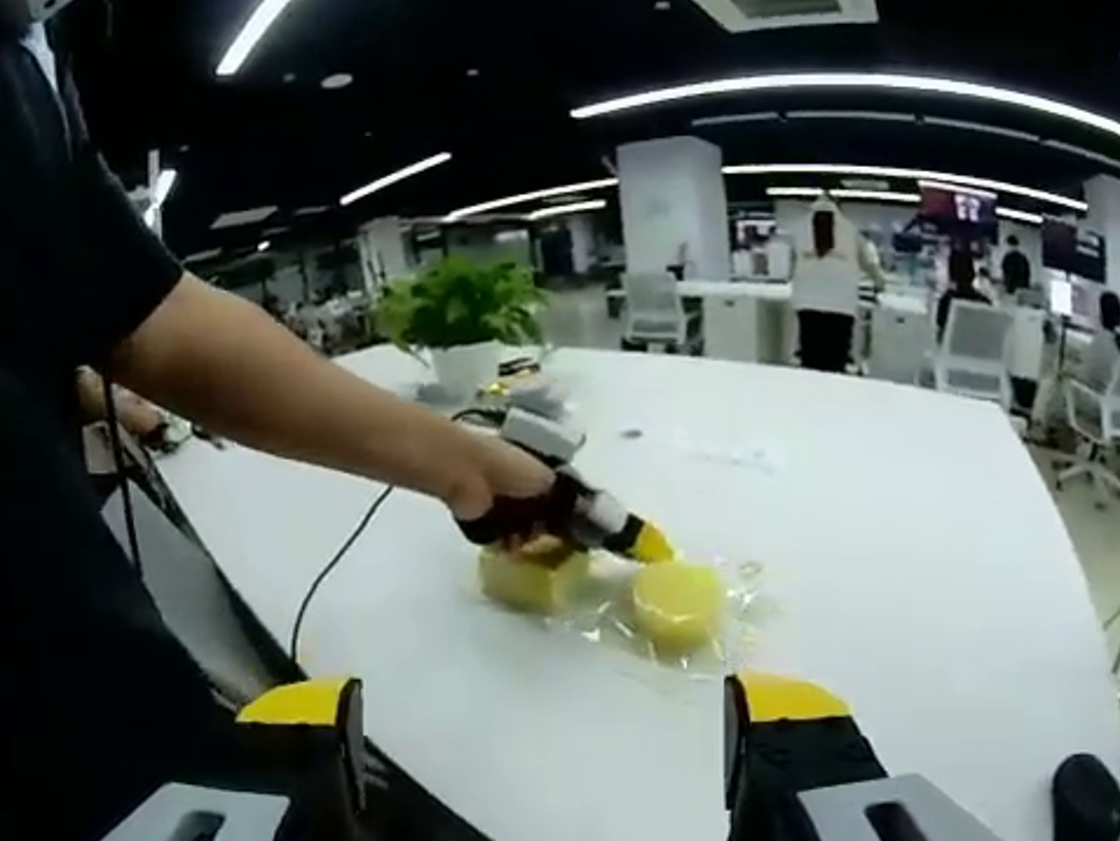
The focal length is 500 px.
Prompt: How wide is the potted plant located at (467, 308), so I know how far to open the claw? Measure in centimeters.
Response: approx. 29.0 cm

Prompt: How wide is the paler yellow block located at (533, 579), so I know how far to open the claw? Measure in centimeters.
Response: approx. 6.2 cm

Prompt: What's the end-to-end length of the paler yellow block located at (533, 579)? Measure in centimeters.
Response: approx. 9.6 cm

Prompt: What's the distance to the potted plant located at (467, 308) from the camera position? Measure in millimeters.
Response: approx. 958 mm

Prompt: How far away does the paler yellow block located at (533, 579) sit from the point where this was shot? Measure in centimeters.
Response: approx. 42.3 cm

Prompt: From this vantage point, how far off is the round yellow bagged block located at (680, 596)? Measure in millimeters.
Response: approx. 363 mm

